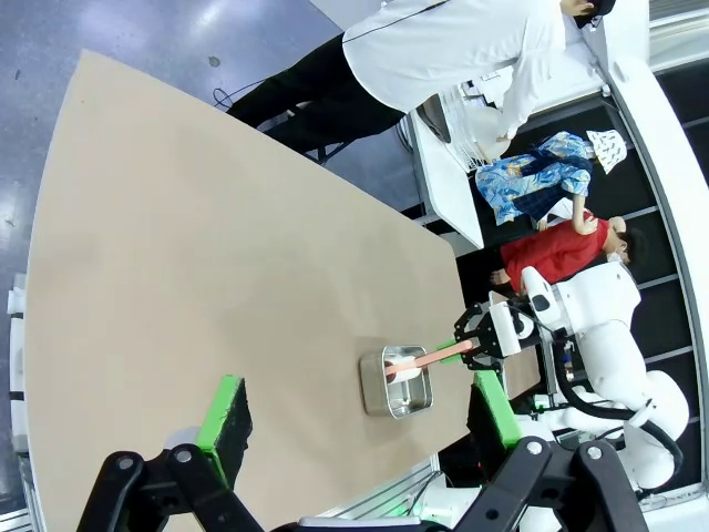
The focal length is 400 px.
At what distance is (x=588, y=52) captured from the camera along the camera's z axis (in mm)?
3731

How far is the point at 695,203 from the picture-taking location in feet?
10.878

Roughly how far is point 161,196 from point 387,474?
585 millimetres

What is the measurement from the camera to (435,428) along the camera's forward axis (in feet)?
2.857

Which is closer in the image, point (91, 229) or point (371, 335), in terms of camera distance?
point (91, 229)

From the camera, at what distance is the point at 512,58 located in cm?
104.3

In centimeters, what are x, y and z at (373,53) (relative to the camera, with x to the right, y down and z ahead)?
(6.3, -67.0, 111.3)

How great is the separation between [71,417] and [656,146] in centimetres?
519.8

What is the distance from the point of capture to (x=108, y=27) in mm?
1213

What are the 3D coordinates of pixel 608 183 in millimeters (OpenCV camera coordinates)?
(3056, -1061, 4070)

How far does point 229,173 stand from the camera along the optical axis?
53.7 centimetres

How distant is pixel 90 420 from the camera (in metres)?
0.296

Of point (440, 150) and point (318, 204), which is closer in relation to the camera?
point (318, 204)

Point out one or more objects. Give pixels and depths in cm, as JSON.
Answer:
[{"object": "pan", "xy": [377, 392], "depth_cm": 64.2}, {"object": "table", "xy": [167, 278], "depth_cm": 41.5}]

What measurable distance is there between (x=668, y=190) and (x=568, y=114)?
150.9 centimetres

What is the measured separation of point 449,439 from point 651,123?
15.395ft

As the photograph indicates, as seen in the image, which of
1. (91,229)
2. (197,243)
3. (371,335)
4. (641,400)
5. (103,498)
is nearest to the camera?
(103,498)

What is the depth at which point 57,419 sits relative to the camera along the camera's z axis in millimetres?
268
